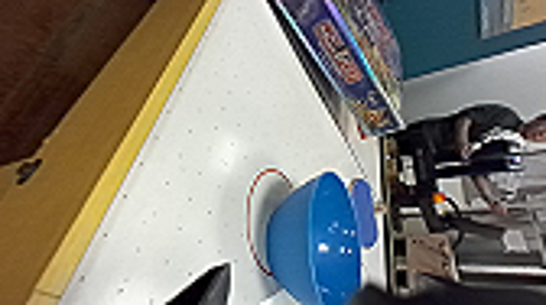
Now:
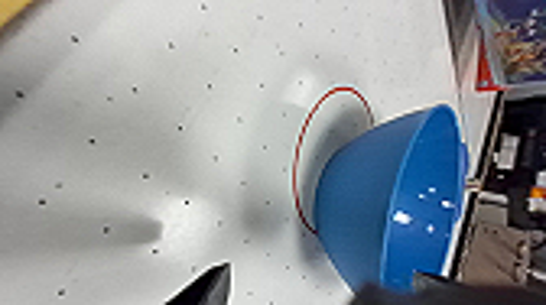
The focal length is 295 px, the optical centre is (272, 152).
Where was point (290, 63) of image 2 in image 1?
[231, 168]
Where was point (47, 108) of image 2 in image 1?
[116, 237]
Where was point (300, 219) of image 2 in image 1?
[260, 268]
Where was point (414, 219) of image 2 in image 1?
[336, 246]
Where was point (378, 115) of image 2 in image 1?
[294, 180]
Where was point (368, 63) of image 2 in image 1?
[278, 149]
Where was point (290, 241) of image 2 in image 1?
[257, 285]
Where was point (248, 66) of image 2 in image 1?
[208, 178]
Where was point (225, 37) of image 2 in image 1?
[193, 167]
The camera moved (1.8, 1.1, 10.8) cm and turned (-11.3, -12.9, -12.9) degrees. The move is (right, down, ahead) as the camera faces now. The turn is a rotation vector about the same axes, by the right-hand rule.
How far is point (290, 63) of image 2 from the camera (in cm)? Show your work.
Match in image 1: (231, 168)
Lens distortion: small
Without the rotation = (231, 168) rotated by (11.3, 12.9, 12.9) degrees = (301, 108)
Disparity in y = 108 - 63 = 45 px
Pixels from centre = 108 - 152 = -44 px
Depth = (focal length * move down - pixels from centre * move ahead) / disparity = (295 * 1.1 - (-44) * 10.8) / 45 = (324.5 - (-475.2)) / 45 = 799.7 / 45 = 17.8 cm
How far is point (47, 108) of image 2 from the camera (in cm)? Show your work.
Match in image 1: (116, 237)
Lens distortion: small
Without the rotation = (116, 237) rotated by (11.3, 12.9, 12.9) degrees = (189, 147)
Disparity in x = 189 - 47 = 142 px
Pixels from centre = 189 - 272 = -83 px
Depth = (focal length * move right - pixels from centre * move ahead) / disparity = (295 * 1.8 - (-83) * 10.8) / 142 = (531 - (-896.4)) / 142 = 1427.4 / 142 = 10.1 cm
